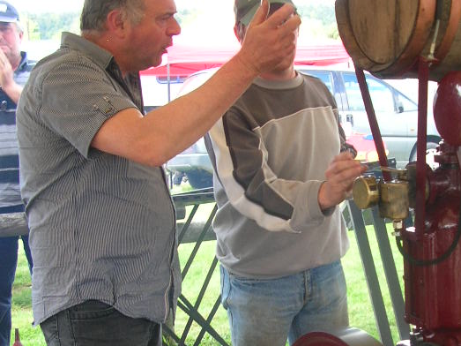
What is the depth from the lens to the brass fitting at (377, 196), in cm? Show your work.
Edges: (351, 197), (409, 197)
Physical span across the view: about 13.2 cm
Apparent span = 409 - 351 = 58 px
Focal length: about 910 px
Depth = focal length * physical span / apparent span = 910 * 13.2 / 58 = 207.1 cm
